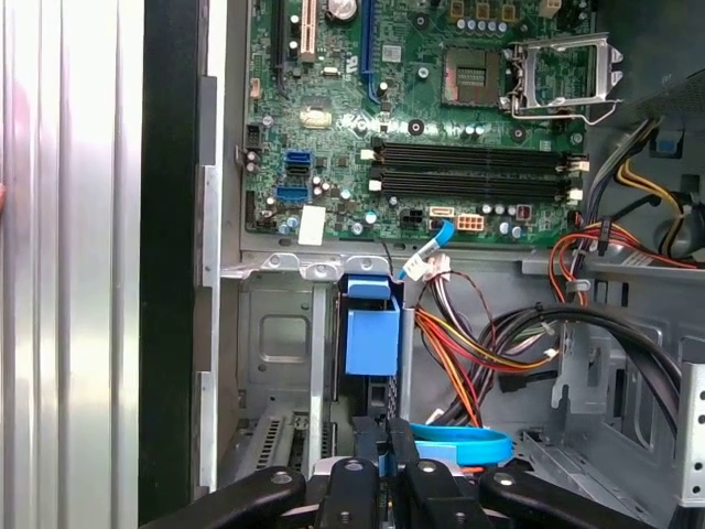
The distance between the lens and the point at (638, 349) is 24 centimeters.
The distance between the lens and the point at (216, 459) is 16 centimeters.
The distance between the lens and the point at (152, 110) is 15 centimeters.
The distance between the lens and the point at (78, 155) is 32 centimeters.
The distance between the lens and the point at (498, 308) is 33 centimeters.
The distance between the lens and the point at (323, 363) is 18 centimeters.
